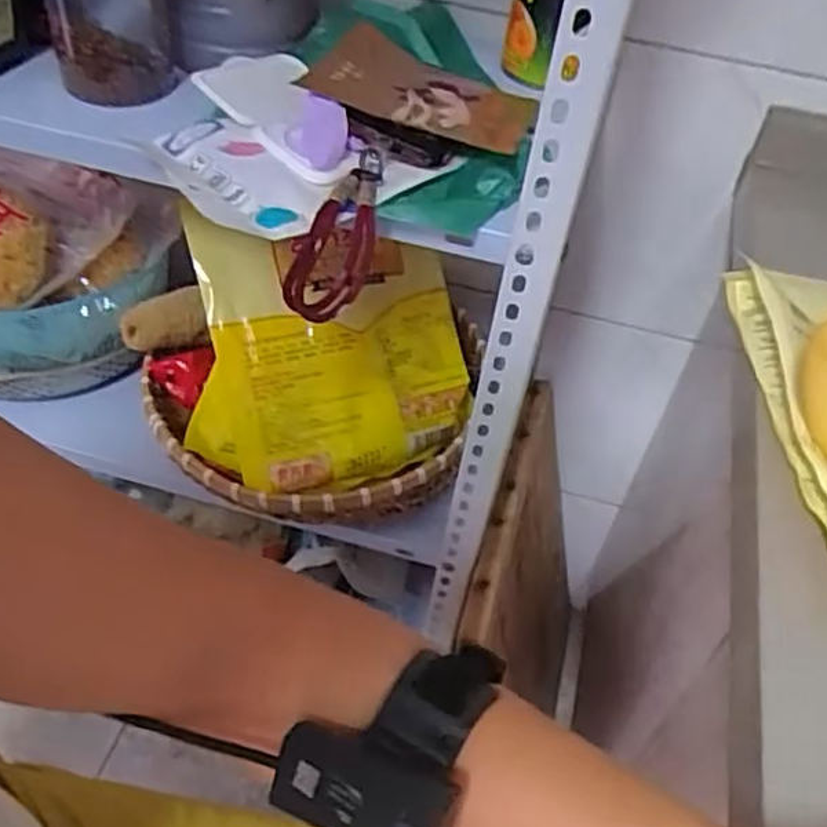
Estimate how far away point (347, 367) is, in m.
0.76
